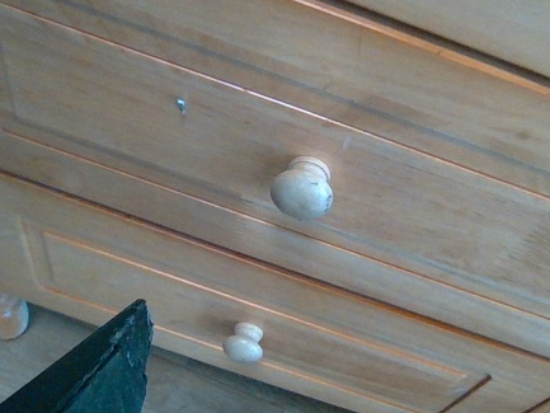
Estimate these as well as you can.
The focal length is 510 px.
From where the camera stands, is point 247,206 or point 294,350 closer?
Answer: Point 247,206 is closer to the camera.
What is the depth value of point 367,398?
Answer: 35.8 centimeters.
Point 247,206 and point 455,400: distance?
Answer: I get 20.8 centimeters.
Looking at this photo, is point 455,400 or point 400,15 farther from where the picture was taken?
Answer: Point 455,400 is the farther one.
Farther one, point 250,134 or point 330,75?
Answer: Point 250,134 sits farther back.
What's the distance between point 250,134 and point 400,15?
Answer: Somewhere around 7.5 centimeters.
